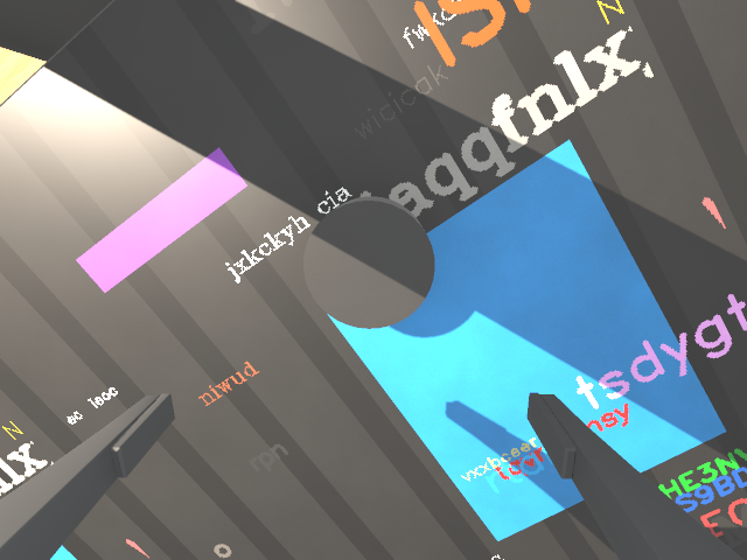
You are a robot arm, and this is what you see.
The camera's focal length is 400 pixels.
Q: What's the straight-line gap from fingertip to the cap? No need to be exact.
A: 3 inches
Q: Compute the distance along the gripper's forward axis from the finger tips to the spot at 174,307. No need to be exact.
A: 4 inches
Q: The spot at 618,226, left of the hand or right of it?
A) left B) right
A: B
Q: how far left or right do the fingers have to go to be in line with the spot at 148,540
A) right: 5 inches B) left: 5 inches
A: B
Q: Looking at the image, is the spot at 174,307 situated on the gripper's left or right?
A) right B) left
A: B
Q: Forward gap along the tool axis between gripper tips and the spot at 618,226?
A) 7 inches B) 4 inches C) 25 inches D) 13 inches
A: B
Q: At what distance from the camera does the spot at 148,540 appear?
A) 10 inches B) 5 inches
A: A
